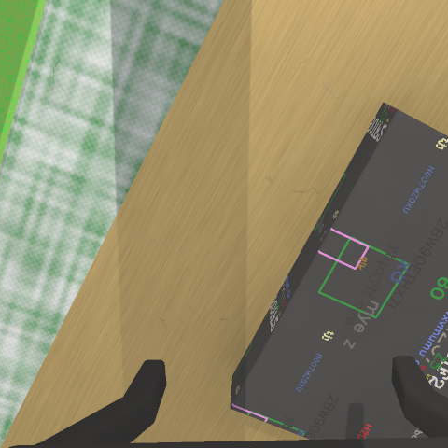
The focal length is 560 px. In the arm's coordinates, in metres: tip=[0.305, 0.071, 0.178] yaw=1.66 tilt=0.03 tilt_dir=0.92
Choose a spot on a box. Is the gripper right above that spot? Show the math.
Box: at (404, 284)
Going straight down, the gripper lands at: (272, 260)
Error right in the image: about 0.053 m
Error up in the image: about -0.001 m
Image right, in the arm's axes = (cos(yaw), sin(yaw)) = (cos(1.66), sin(1.66)) = (-0.089, 0.996)
Image up, in the arm's axes = (-sin(yaw), cos(yaw)) = (-0.996, -0.089)
Move = error right * image right + error up * image up = 0.053 * (-0.089, 0.996) + (-0.001) * (-0.996, -0.089) = (-0.004, 0.053) m
Target = tip + move = (0.305, 0.071) + (-0.004, 0.053) = (0.301, 0.124) m
Length of the move = sqrt((-0.004)^2 + 0.053^2) = 0.053 m
Lined up (within 0.02 m)? 0.053 >= 0.02, so no
